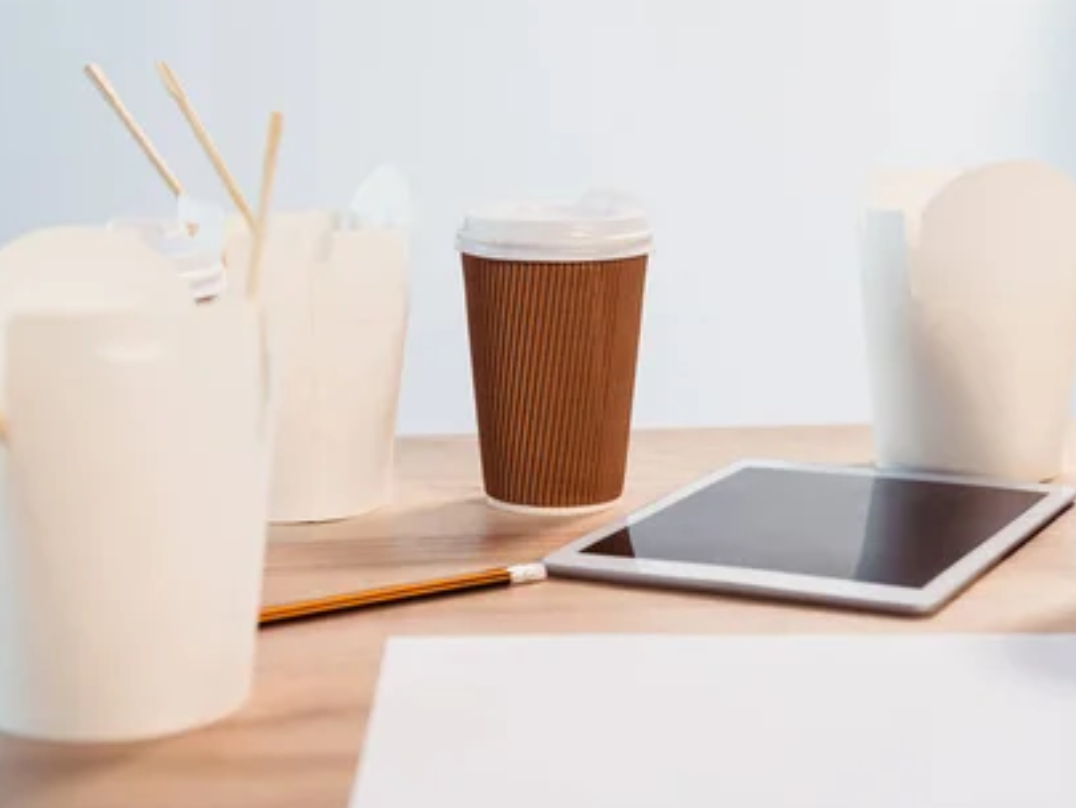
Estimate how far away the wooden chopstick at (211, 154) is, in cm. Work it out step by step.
Opposite edges: (158, 62), (253, 224)
Physical span across the view ≈ 10.3 cm
Span in pixels = √((253 - 158)² + (224 - 62)²) = 188 px
Focal length ≈ 1850 px
Depth = focal length × physical span / span in pixels = 1850 × 10.3 / 188 = 101.4 cm
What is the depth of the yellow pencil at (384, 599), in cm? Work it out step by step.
Opposite edges: (258, 617), (547, 570)
Physical span across the view ≈ 14.3 cm
Span in pixels = √((547 - 258)² + (617 - 570)²) = 293 px
Depth = focal length × physical span / span in pixels = 1850 × 14.3 / 293 = 90.3 cm
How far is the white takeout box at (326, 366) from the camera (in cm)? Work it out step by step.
Opposite edges: (333, 214), (333, 521)
Physical span across the view ≈ 17.5 cm
Span in pixels = 521 - 214 = 307 px
Depth = focal length × physical span / span in pixels = 1850 × 17.5 / 307 = 105.5 cm
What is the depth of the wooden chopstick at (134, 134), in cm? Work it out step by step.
Opposite edges: (86, 63), (182, 195)
Physical span across the view ≈ 9.1 cm
Span in pixels = √((182 - 86)² + (195 - 63)²) = 163 px
Depth = focal length × physical span / span in pixels = 1850 × 9.1 / 163 = 103.3 cm
